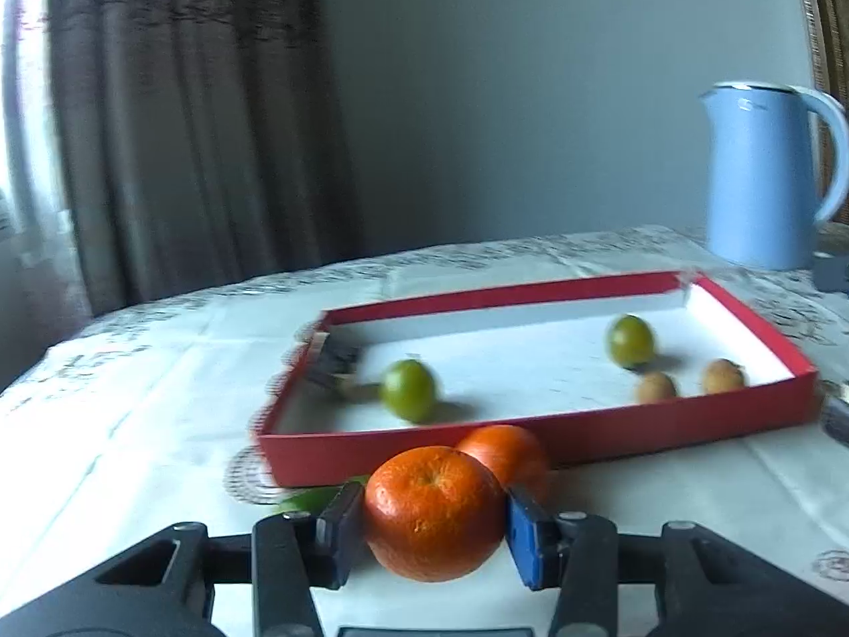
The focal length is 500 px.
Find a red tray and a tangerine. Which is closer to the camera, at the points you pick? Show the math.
Red tray: pixel (511, 353), depth ≈ 36.0 cm
Tangerine: pixel (433, 504), depth ≈ 12.5 cm
Compare the depths: 12.5 < 36.0
Answer: tangerine
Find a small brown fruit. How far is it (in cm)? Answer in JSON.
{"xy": [724, 374], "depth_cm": 25.5}
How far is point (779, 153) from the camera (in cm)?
44.1
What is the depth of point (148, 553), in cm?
8.2
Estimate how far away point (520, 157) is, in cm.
117.1
